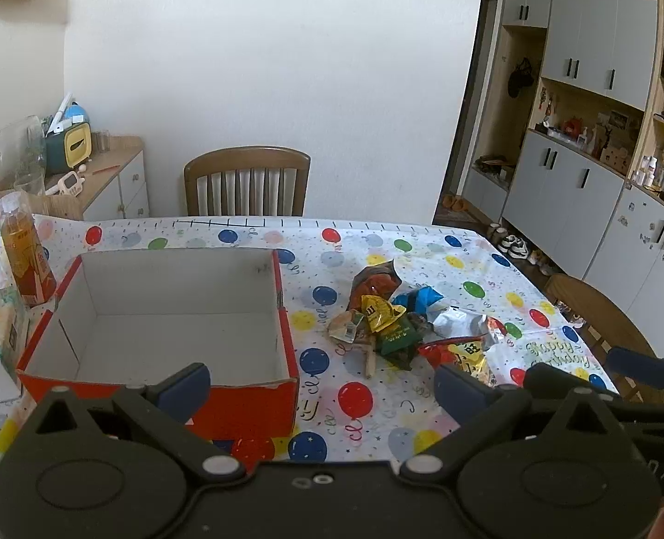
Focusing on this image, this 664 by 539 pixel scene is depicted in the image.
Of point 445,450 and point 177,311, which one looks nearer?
point 445,450

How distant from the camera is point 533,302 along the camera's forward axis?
60.4 centimetres

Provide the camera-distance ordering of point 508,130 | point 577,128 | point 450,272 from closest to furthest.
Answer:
point 450,272, point 577,128, point 508,130

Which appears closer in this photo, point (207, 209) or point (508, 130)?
point (207, 209)

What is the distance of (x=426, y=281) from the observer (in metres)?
0.611

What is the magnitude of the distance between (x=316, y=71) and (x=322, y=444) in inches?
46.77

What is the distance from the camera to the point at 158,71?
3.152ft

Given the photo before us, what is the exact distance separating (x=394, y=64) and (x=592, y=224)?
159.1cm

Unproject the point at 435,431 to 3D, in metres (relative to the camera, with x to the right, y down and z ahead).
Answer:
(0.120, 0.184, 0.351)

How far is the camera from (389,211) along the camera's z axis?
1.502 m

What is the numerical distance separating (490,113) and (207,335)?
3.152m

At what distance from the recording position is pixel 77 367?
33.5 centimetres

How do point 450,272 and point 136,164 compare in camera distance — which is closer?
point 450,272

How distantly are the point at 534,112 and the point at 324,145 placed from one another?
6.371 ft

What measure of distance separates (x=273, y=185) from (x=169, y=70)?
0.589 metres

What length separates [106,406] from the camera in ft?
0.241

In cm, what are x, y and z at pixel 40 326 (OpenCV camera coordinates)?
(-30.2, 5.4, 25.8)

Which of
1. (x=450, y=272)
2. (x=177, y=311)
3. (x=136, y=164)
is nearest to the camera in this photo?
(x=177, y=311)

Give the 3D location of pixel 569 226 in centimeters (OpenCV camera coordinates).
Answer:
(158.9, -30.8, 189.9)

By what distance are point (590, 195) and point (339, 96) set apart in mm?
1700

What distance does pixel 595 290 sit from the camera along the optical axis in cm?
63.7

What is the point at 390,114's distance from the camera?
4.101ft

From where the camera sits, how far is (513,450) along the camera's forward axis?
0.183ft
